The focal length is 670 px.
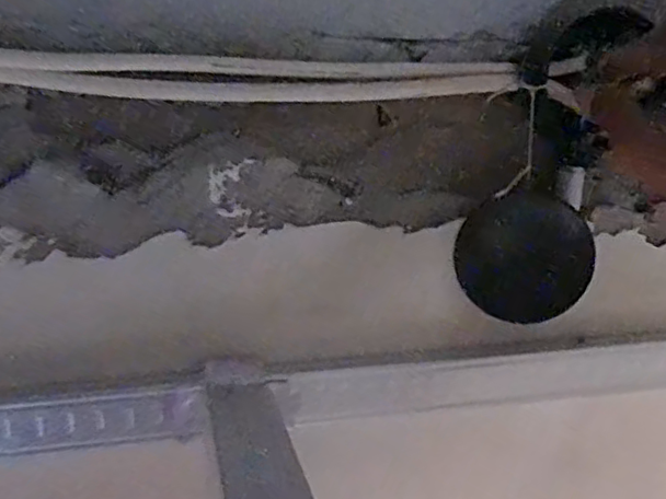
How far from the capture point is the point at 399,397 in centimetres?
42.1

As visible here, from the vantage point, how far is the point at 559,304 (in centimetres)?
42.0

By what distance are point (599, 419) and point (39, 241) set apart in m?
0.381

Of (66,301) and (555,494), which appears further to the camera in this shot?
(555,494)

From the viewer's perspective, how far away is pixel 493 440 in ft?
1.499

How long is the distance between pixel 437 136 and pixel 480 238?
69 mm

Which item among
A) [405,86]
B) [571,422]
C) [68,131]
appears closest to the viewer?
[68,131]

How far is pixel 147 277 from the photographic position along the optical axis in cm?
37.7

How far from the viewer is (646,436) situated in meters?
0.479

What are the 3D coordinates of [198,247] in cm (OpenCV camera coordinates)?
(-7.6, -0.1, 38.1)

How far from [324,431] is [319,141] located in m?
0.174

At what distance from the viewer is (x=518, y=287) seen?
42.3cm

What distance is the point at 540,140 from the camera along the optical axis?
40.5cm

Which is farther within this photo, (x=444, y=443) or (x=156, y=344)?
(x=444, y=443)

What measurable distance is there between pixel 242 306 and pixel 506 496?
0.243m

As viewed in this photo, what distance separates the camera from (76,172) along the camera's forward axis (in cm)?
36.5

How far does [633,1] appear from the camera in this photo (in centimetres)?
43.1

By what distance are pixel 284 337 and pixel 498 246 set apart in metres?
0.145

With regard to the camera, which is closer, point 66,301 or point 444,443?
point 66,301

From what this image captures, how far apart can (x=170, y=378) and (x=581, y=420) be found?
284mm

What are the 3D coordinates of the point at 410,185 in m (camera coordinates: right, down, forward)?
(0.047, -0.039, 0.408)

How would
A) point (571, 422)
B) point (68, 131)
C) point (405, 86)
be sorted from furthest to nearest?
point (571, 422) → point (405, 86) → point (68, 131)

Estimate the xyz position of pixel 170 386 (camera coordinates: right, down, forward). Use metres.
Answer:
(-0.091, 0.077, 0.376)
